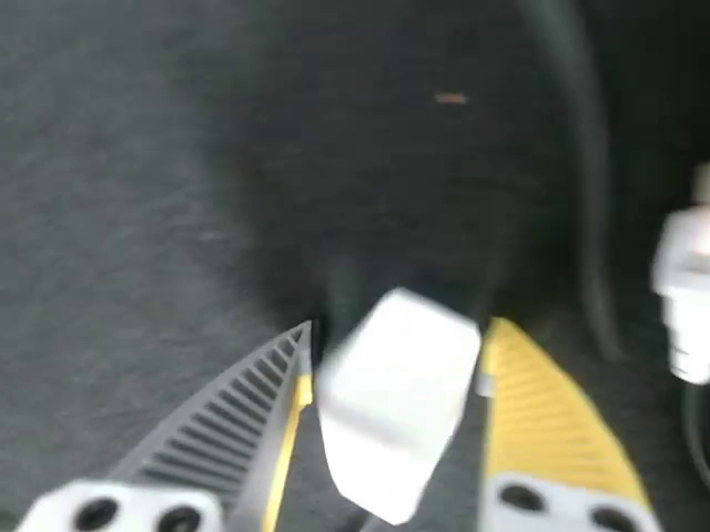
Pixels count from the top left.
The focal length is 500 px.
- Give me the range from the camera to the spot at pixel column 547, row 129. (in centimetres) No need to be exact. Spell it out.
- ten centimetres
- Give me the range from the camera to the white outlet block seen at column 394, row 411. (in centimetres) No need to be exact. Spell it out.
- eleven centimetres
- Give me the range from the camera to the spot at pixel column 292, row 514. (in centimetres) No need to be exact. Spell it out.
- fifteen centimetres
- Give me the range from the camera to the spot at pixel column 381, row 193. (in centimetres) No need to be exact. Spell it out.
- ten centimetres
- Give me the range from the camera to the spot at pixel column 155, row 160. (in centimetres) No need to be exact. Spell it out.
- ten centimetres
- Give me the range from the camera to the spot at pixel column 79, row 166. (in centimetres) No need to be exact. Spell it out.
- ten centimetres
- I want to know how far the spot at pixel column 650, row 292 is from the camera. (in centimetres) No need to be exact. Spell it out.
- twelve centimetres
